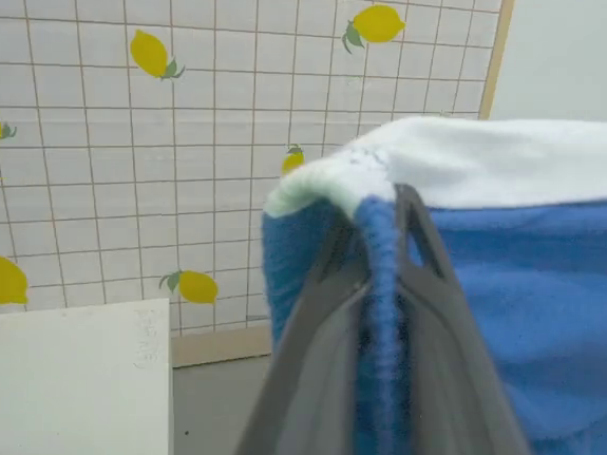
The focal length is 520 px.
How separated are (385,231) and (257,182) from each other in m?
0.654

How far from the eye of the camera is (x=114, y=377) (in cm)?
67.1

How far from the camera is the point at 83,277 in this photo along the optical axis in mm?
746

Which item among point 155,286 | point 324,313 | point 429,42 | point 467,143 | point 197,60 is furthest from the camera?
point 155,286

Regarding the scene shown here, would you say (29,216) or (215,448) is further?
(215,448)

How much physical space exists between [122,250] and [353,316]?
27.85 inches

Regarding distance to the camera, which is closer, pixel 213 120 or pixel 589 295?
pixel 589 295

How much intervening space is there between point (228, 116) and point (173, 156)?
88mm

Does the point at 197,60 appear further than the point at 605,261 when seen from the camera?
Yes

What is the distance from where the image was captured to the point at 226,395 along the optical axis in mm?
859

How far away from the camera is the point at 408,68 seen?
690 millimetres

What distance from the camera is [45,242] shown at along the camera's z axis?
706 millimetres

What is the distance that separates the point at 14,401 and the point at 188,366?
292 mm

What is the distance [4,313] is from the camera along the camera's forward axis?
74.7cm

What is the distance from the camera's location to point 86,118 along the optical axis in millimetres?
635

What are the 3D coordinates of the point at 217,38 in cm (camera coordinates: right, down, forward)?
(-10.3, -22.8, 61.7)

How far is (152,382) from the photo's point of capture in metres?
0.666

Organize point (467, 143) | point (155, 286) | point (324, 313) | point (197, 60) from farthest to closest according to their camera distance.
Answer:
1. point (155, 286)
2. point (197, 60)
3. point (467, 143)
4. point (324, 313)

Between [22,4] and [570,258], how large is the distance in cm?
61.6

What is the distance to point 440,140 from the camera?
0.398ft

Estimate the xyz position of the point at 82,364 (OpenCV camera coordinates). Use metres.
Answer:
(-0.269, 0.166, 0.688)

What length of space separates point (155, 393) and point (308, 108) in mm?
398

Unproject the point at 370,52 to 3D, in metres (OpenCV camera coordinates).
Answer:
(0.088, -0.235, 0.667)
